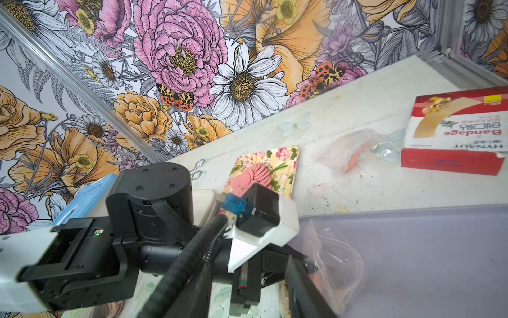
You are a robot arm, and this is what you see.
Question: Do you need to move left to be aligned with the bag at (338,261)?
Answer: no

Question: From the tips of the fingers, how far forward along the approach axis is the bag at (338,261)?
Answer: Around 0.122 metres forward.

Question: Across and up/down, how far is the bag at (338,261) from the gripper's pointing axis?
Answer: The gripper should go 0.135 metres right and 0.155 metres down.

